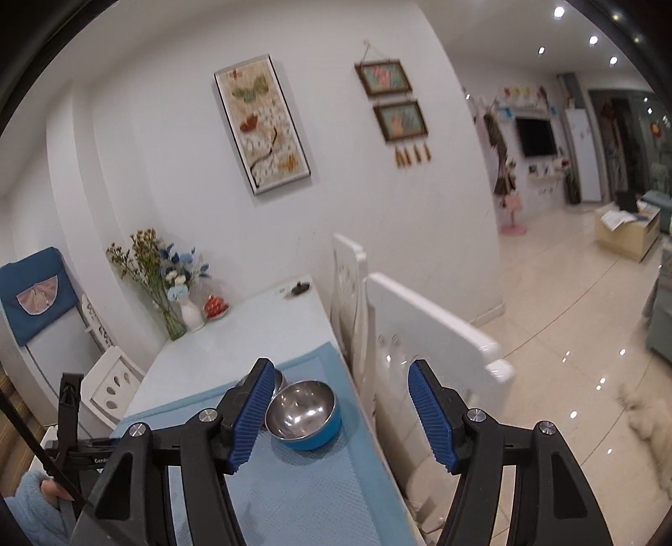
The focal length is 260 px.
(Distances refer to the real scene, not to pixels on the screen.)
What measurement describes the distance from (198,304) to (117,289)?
40.5 cm

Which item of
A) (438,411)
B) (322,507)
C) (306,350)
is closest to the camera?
(438,411)

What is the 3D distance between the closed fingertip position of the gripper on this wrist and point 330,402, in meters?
0.28

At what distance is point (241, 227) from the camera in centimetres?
104.0

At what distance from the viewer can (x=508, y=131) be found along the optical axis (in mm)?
2348

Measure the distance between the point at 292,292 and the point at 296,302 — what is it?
0.351ft

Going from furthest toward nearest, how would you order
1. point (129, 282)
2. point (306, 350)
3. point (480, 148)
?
point (480, 148) → point (129, 282) → point (306, 350)

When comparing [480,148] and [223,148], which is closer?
[223,148]

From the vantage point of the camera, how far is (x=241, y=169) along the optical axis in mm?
948

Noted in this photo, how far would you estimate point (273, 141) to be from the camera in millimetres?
914

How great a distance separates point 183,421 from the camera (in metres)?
0.48

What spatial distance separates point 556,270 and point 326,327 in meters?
2.29

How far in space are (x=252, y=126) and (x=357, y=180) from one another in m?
0.53

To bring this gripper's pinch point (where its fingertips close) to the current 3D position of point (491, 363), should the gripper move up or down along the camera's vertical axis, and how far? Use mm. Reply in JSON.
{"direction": "down", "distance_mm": 33}

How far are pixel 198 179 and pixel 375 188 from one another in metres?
0.79

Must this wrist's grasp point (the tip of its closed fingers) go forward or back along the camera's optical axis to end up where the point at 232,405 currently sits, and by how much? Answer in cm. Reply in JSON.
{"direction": "back", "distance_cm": 4.6}

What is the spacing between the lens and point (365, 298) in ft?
1.76

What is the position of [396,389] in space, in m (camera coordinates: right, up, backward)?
(0.111, -0.175, -0.464)

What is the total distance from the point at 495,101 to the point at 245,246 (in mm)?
3548

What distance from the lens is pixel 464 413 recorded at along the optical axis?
78 millimetres

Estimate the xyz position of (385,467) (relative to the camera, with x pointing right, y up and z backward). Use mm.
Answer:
(65, -232, -297)

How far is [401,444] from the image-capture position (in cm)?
45.4

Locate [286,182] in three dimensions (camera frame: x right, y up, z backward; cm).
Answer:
(-21.7, 48.5, -99.7)

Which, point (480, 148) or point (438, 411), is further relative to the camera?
point (480, 148)

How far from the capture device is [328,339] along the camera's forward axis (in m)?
0.66

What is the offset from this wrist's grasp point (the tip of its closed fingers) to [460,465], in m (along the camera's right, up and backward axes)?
(0.038, -0.018, 0.065)
